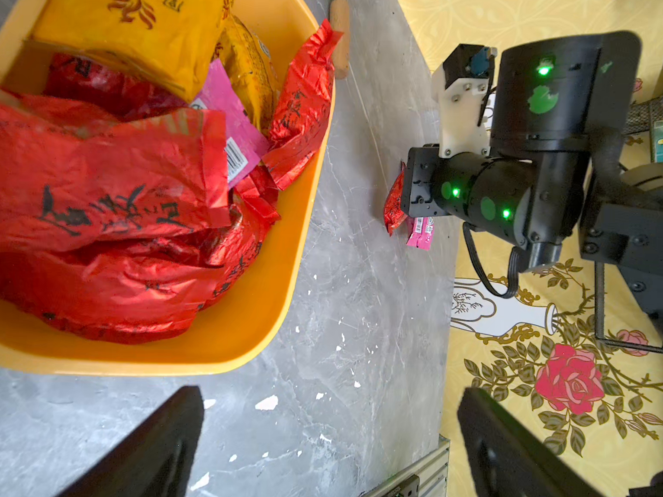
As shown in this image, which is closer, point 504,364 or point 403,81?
point 403,81

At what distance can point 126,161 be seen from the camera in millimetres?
103

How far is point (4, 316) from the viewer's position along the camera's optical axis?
0.113 metres

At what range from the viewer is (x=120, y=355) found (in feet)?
0.428

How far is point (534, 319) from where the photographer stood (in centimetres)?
68.6

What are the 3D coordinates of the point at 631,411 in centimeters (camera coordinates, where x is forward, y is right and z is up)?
(56.5, 56.3, -28.7)

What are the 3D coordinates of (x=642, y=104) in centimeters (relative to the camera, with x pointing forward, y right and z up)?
(60.6, 64.7, 28.0)

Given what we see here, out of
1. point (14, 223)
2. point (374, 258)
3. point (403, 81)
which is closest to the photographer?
point (14, 223)

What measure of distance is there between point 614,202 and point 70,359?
0.275m

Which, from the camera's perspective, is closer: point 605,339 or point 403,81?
point 403,81

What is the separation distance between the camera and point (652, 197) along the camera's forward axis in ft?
0.529

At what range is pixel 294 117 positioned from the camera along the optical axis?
0.176 m

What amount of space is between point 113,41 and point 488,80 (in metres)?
0.291

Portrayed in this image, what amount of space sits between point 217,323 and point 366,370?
27.5 cm

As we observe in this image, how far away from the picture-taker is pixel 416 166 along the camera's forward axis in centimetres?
28.5

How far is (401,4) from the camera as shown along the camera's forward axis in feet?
1.687

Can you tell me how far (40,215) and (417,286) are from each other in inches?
21.01

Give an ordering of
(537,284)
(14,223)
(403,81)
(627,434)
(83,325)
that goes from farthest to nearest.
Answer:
1. (537,284)
2. (627,434)
3. (403,81)
4. (83,325)
5. (14,223)

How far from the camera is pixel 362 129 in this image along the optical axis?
396 millimetres

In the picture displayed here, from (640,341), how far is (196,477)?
0.785 metres

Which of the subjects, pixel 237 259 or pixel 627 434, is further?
pixel 627 434

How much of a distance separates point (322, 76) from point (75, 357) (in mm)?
188

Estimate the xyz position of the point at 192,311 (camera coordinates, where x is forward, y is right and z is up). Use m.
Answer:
(0.165, -0.079, -0.033)
